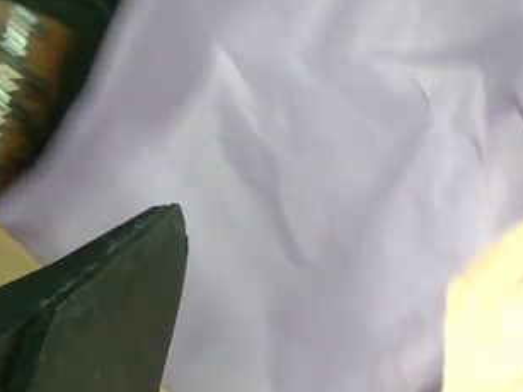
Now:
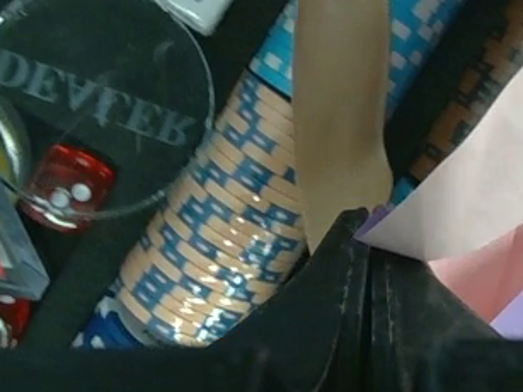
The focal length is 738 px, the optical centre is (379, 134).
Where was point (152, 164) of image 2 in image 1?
out of view
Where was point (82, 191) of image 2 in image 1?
out of view
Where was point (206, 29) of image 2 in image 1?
out of view
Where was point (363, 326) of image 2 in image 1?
on the gripper
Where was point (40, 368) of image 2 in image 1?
on the gripper
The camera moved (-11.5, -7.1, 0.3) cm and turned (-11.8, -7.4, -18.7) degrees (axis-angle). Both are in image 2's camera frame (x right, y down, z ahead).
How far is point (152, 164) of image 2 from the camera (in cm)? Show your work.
Same point in image 1: out of view, so can't triangulate
Estimated depth ≈ 18.4 cm
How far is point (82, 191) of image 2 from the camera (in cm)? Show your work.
Same point in image 1: out of view, so can't triangulate
Estimated depth ≈ 18.2 cm
